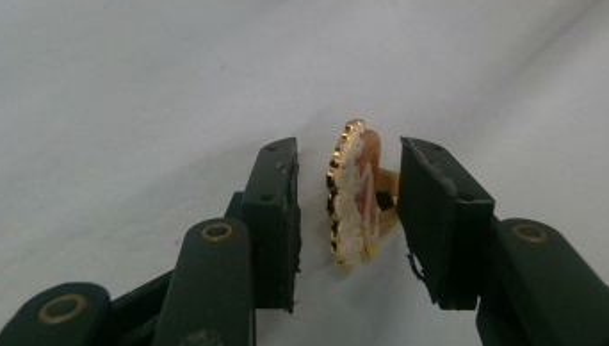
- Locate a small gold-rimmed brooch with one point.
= (355,193)
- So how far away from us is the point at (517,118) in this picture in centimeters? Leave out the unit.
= 12.9
